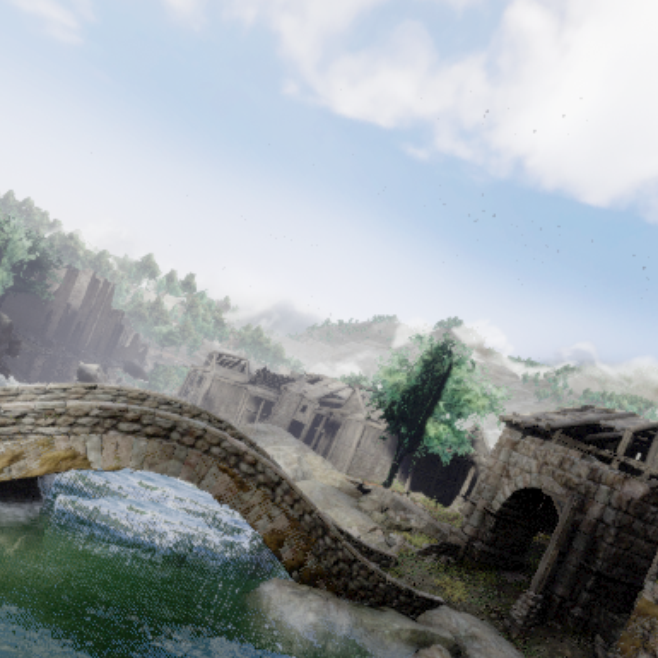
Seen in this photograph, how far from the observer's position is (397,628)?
14.7m

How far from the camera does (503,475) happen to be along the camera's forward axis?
24102 mm

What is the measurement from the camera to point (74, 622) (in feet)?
38.9

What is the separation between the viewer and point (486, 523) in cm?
2363

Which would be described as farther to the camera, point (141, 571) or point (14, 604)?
point (141, 571)

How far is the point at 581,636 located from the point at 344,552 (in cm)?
868

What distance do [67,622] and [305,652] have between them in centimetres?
595

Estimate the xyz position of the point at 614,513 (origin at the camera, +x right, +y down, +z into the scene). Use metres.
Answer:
(10.23, 6.70, 18.56)

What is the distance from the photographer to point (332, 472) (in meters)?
35.5

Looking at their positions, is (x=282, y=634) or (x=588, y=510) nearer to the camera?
(x=282, y=634)

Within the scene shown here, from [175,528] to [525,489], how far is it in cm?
1477

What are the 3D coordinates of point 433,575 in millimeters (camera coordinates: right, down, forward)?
(4312, 10250, 21139)

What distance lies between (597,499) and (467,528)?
6.69 m

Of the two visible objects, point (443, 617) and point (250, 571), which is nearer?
point (443, 617)

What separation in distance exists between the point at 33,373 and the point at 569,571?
164 ft

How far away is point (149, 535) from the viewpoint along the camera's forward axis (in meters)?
18.5

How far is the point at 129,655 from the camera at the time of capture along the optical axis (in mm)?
11427

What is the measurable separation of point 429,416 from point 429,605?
991 inches

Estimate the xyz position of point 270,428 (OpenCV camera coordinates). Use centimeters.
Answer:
(-529, 948, 4938)

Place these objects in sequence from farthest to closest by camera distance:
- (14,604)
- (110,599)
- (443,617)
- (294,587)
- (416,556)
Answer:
1. (416,556)
2. (443,617)
3. (294,587)
4. (110,599)
5. (14,604)

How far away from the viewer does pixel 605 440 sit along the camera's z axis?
31.4m

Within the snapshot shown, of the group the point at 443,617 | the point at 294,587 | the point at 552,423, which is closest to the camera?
the point at 294,587

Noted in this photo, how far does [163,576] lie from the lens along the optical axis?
1599 cm
